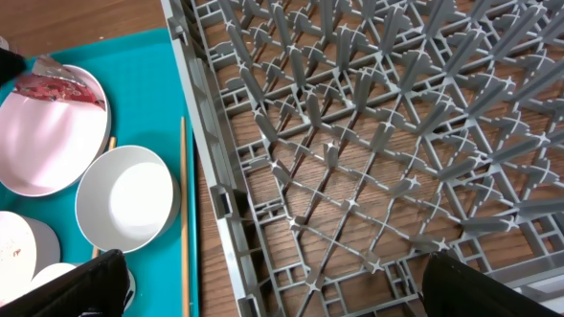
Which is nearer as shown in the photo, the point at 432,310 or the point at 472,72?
the point at 432,310

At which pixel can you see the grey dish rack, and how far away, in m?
[402, 126], 0.348 m

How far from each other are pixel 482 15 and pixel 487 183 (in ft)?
0.609

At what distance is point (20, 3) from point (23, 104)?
0.670ft

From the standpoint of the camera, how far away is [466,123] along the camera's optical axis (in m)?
0.333

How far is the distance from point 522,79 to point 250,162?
313 millimetres

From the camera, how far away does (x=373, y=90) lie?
367 mm

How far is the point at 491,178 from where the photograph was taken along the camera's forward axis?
31.6cm

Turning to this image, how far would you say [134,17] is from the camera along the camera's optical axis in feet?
1.498

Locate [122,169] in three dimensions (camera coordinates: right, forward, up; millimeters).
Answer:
(-198, 379, -13)

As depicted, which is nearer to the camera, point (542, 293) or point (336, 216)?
point (542, 293)

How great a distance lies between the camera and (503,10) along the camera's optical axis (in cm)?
35.4

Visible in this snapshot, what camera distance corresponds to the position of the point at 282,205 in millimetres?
347

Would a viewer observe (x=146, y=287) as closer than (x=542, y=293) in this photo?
No

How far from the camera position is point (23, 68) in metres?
0.340

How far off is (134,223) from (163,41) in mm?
252

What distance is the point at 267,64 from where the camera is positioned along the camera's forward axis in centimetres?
36.7

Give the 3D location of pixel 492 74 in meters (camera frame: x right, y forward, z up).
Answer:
(0.231, 0.342, 0.092)
